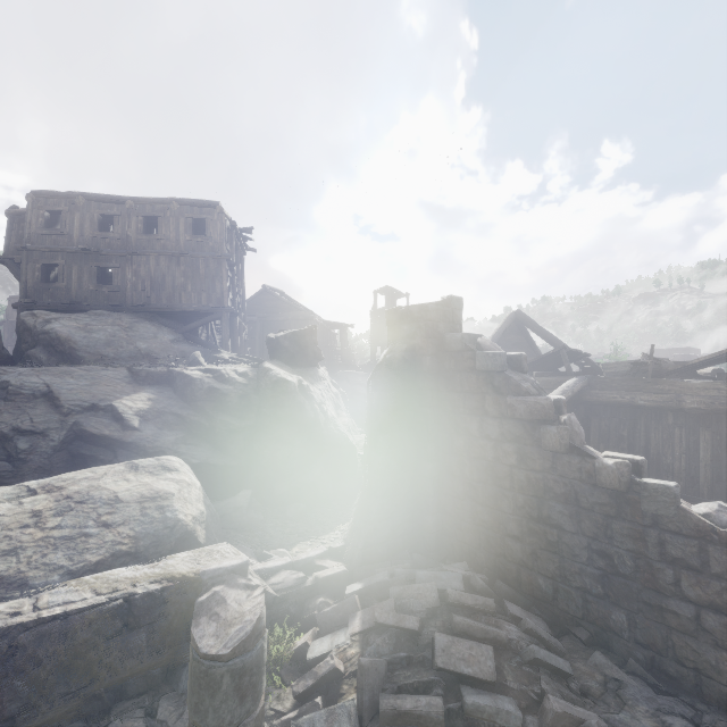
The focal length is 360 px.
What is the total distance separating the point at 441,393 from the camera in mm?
7562

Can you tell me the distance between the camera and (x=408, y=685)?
13.9ft

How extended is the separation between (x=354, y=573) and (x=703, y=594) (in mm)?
4885

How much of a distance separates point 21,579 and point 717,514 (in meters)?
9.86

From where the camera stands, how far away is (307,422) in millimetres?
12961

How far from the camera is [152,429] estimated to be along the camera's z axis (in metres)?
11.3

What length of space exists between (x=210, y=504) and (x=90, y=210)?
58.8 feet

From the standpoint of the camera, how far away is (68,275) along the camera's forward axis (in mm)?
18047

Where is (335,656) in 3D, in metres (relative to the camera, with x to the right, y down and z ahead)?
(-0.37, 3.84, 4.78)

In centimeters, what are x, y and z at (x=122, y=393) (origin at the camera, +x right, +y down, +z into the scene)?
(-793, 99, 1194)

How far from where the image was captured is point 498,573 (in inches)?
256

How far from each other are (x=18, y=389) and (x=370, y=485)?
10.9m

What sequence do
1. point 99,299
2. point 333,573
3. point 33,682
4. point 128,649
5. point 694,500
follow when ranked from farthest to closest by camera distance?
point 99,299, point 694,500, point 333,573, point 128,649, point 33,682

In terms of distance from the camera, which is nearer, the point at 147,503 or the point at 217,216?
the point at 147,503

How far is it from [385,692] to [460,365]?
16.7 ft

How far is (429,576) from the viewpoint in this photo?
587 cm

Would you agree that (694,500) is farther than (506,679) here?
Yes

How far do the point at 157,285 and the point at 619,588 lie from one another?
20898 millimetres

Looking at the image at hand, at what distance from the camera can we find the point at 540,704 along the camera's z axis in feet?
13.8

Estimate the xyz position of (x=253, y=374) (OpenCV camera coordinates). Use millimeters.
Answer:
(-4069, 401, 13492)

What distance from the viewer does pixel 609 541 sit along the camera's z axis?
5238mm

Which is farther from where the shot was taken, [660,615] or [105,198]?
[105,198]

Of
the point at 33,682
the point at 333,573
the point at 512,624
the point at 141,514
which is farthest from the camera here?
the point at 141,514
